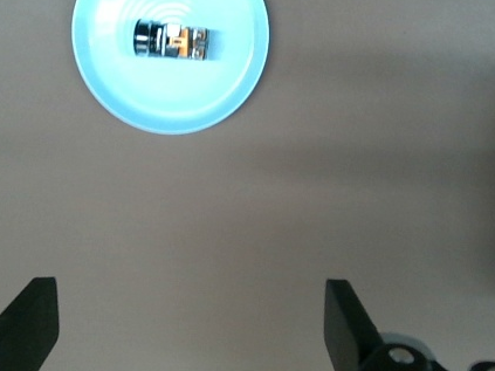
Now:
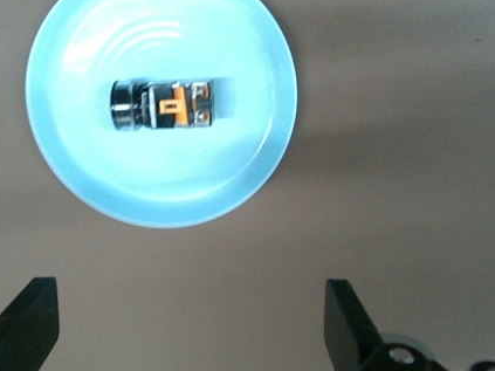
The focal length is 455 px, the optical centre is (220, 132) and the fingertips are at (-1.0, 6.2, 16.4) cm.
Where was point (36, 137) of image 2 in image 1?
[75, 51]
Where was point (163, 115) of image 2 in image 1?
[170, 47]
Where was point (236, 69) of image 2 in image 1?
[227, 25]
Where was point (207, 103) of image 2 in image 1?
[203, 43]
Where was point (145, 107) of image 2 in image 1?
[159, 39]
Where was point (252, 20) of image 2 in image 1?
out of view
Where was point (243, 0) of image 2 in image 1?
out of view
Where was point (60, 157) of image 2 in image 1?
[90, 71]
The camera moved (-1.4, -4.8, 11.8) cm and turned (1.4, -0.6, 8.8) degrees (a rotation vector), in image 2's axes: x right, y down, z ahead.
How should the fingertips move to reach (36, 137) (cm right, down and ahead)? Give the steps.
In image 1: (75, 51)
Lens distortion: small
With the camera's turn undone = (75, 51) rotated by (-1.4, 0.6, -8.8) degrees = (71, 85)
Disparity in y = 85 - 137 = -52 px
Pixels from centre = 85 - 132 = -47 px
Depth = (focal length * move down - pixels from centre * move ahead) / disparity = (455 * (-4.8) - (-47) * 11.8) / (-52) = (-2184 - (-554.6)) / (-52) = -1629.4 / (-52) = 31.3 cm
Right of the camera = (x - centre x) * depth / focal length = (36 - 220) * 31.3 / 455 = -12.7 cm
Down from the camera = (y - centre y) * depth / focal length = (137 - 132) * 31.3 / 455 = 0.3 cm
Offset = (right, down, depth) - fingertips = (-12.7, 0.3, 31.3) - (-1.0, 6.2, 16.4) = (-11.7, -5.9, 14.9) cm
Would closing now pinch that exact spot? no
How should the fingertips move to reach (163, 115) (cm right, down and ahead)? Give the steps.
In image 1: (170, 47)
Lens distortion: small
With the camera's turn undone = (170, 47) rotated by (-1.4, 0.6, -8.8) degrees = (163, 67)
Disparity in y = 67 - 115 = -48 px
Pixels from centre = 67 - 132 = -65 px
Depth = (focal length * move down - pixels from centre * move ahead) / disparity = (455 * (-4.8) - (-65) * 11.8) / (-48) = (-2184 - (-767)) / (-48) = -1417 / (-48) = 29.5 cm
Right of the camera = (x - centre x) * depth / focal length = (163 - 220) * 29.5 / 455 = -3.7 cm
Down from the camera = (y - centre y) * depth / focal length = (115 - 132) * 29.5 / 455 = -1.1 cm
Offset = (right, down, depth) - fingertips = (-3.7, -1.1, 29.5) - (-1.0, 6.2, 16.4) = (-2.7, -7.3, 13.1) cm
Would closing now pinch that exact spot? no
